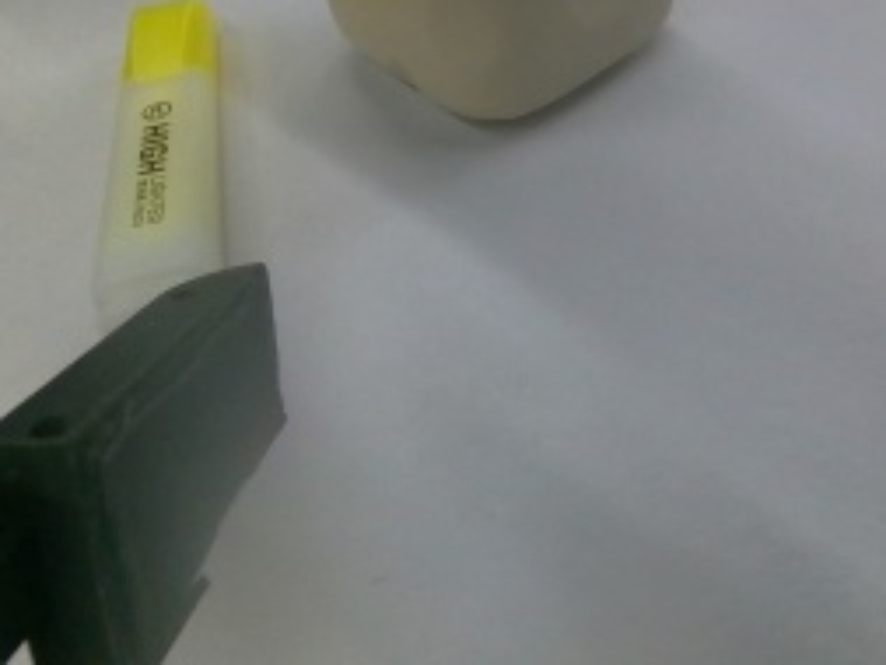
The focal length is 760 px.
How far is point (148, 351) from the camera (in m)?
0.072
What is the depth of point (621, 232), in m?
0.175
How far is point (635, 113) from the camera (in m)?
0.202
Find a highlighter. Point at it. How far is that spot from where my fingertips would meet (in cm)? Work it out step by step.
Where the fingertips would meet: at (604, 302), depth ≈ 11.2 cm
Highlighter: at (166, 141), depth ≈ 18.2 cm
Ahead = object depth − fingertip depth = 18.2 − 11.2 = 7.0 cm
Right of the fingertips ≈ -9.9 cm
Down from the fingertips ≈ -3.3 cm
Distance = √(ahead² + right² + down²) = √(7.0² + (-9.9)² + (-3.3)²) = 12.6 cm
